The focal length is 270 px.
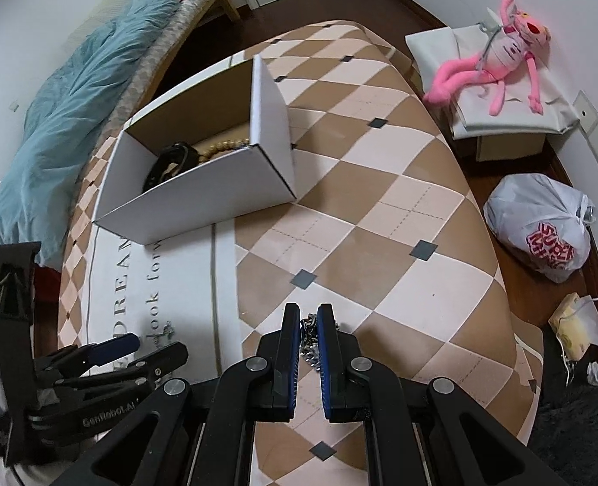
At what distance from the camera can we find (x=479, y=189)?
0.56m

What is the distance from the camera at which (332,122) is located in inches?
8.67

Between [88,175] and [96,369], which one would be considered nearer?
[96,369]

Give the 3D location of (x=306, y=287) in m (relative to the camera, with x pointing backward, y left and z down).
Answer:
(-0.179, -0.005, 0.030)

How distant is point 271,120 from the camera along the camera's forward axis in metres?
0.18

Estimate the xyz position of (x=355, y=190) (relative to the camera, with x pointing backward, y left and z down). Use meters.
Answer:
(-0.191, -0.041, -0.039)

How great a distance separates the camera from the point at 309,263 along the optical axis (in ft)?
0.60

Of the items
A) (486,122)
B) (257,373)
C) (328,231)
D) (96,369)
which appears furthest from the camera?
(486,122)

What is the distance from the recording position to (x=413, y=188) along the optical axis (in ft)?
0.57

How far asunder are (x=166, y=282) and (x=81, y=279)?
0.655 feet

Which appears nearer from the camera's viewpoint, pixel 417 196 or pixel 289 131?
pixel 417 196

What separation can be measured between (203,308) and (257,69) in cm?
19.4

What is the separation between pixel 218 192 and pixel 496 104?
0.60 meters

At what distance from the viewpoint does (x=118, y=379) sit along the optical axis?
0.12 m

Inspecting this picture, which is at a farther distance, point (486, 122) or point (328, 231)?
point (486, 122)

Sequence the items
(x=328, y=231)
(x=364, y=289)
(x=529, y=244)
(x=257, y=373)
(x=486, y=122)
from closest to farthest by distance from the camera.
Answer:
(x=257, y=373) < (x=364, y=289) < (x=328, y=231) < (x=529, y=244) < (x=486, y=122)

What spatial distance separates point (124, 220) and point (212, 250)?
8.5 cm

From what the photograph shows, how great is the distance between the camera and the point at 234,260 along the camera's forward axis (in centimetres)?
20.6

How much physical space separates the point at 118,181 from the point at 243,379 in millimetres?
251

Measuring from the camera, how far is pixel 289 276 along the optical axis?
18.5cm

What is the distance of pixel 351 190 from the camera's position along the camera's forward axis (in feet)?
0.63

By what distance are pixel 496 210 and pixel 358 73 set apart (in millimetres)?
457

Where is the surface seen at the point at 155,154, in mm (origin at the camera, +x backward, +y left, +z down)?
(-277, 174, -107)
